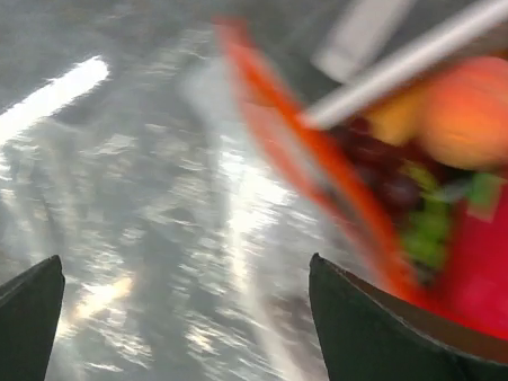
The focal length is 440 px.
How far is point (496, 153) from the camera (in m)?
0.24
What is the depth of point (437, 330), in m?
0.09
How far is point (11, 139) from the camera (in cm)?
32.3
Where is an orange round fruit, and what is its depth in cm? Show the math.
Pixel: (486, 108)
Opposite edges: (458, 66), (506, 161)
Size in pixels = sqrt((506 - 458)**2 + (161 - 66)**2) = 106 px
True size ~ 6.1 cm
Depth = focal length * true size / size in pixels = 440 * 6.1 / 106 = 25.3 cm
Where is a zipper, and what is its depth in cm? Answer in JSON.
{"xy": [305, 159], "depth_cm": 24.1}
